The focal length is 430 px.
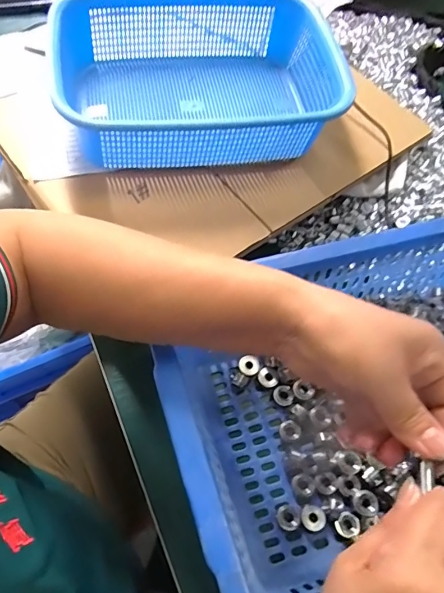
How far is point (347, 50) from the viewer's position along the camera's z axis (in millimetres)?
630

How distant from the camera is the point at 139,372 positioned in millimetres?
418

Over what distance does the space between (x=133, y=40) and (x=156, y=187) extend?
205mm

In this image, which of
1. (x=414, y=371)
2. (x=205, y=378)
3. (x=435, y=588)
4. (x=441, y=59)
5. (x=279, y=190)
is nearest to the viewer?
(x=435, y=588)

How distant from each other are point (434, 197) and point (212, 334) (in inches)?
14.12

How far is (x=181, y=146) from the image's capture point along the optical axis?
424 mm

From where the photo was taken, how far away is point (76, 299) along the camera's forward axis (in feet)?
0.95

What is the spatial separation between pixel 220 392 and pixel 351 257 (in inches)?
6.77

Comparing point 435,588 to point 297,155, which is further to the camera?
point 297,155

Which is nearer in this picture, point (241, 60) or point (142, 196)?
point (142, 196)

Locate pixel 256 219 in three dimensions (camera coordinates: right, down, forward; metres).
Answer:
(0.032, -0.074, 0.437)

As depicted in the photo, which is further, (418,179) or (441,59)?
(441,59)

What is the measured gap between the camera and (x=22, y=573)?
19.2 cm

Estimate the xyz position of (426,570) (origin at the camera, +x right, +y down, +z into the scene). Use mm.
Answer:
(92, 124, 198)

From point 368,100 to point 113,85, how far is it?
29.2cm

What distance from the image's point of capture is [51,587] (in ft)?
0.67

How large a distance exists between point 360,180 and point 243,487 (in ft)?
1.16

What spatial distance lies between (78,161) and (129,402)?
256 millimetres

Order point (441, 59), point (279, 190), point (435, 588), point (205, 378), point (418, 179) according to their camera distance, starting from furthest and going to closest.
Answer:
point (441, 59) > point (418, 179) > point (279, 190) > point (205, 378) > point (435, 588)

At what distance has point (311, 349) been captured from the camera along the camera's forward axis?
0.26 metres

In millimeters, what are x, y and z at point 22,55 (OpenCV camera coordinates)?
(-273, -327, 585)

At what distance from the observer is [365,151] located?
0.49 metres

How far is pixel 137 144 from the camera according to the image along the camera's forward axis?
409 millimetres
